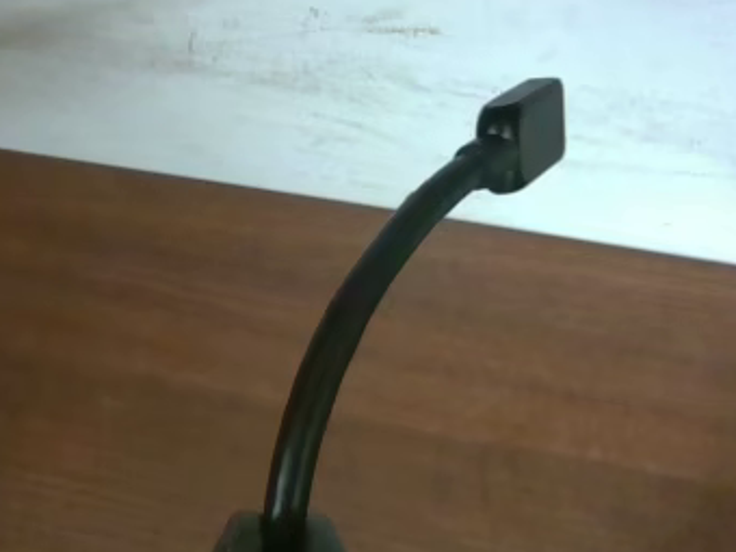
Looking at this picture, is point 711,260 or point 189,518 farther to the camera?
point 711,260

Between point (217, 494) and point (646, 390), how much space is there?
0.276 m

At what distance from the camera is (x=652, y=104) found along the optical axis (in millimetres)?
370

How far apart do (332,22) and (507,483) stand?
0.281 meters

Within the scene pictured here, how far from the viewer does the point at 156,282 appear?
1.544 feet

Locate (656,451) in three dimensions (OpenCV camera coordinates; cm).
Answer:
(17.5, 10.8, 44.4)

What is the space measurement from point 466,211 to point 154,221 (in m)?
0.218

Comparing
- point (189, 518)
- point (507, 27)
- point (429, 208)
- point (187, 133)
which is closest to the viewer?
point (429, 208)

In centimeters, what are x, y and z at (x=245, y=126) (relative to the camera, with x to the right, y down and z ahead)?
(-7.8, -9.3, 43.9)

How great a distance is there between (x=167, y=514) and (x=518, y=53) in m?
0.321

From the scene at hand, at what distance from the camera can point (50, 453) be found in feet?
1.374

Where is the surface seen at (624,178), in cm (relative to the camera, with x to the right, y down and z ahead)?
(14.8, -5.6, 43.0)

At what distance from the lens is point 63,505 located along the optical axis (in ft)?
1.333

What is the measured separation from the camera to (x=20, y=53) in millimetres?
403

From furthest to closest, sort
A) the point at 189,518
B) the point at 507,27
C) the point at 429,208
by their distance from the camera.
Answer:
the point at 189,518, the point at 507,27, the point at 429,208

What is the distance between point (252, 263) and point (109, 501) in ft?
0.590

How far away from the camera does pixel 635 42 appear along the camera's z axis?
335mm

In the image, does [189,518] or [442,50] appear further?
[189,518]

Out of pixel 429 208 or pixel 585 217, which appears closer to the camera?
pixel 429 208

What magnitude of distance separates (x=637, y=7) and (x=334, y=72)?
14.8cm

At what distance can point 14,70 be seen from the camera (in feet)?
1.376

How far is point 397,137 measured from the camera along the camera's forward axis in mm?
427

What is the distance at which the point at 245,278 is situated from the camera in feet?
1.561
